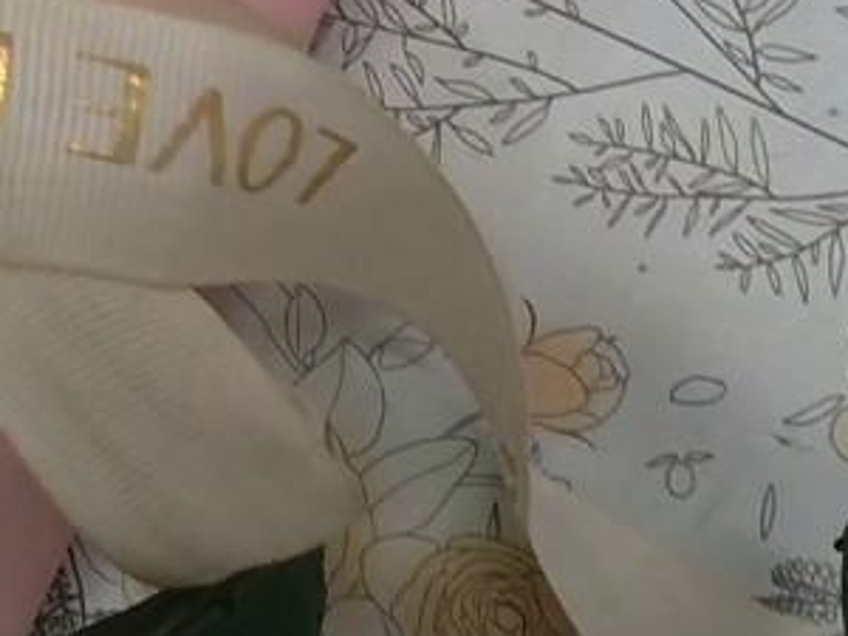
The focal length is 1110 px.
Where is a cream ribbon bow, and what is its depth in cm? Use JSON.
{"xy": [74, 142], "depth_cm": 9.7}
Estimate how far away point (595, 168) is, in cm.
16.6
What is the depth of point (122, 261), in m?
0.10
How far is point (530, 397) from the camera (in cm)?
17.1
